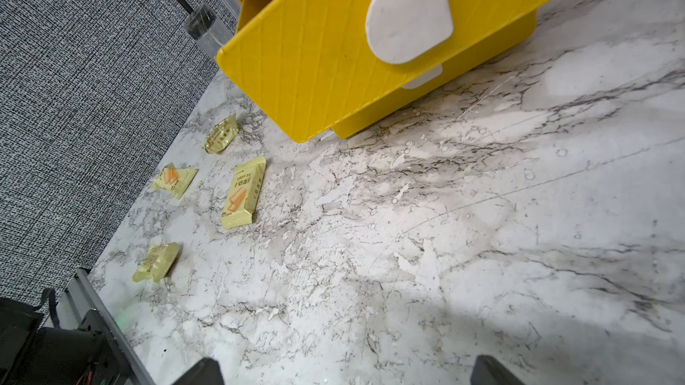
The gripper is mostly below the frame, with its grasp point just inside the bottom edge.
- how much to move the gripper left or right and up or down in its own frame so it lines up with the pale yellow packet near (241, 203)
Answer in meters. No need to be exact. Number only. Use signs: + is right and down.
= -0.13, 0.04
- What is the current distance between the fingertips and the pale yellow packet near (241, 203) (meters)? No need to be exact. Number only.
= 0.27
